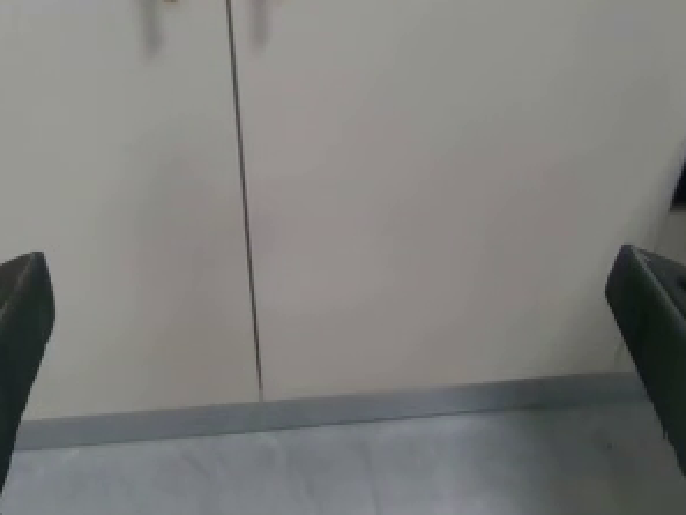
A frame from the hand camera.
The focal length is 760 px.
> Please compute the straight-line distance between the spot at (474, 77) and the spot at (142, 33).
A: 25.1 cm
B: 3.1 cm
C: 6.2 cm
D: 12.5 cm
A
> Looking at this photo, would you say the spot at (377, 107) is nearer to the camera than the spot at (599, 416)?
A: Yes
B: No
A
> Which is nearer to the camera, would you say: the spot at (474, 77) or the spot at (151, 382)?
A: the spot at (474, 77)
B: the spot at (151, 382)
A
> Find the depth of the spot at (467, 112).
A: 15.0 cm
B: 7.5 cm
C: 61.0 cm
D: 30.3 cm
C
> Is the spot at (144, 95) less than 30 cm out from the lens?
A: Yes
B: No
B
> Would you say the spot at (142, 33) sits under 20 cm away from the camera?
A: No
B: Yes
A
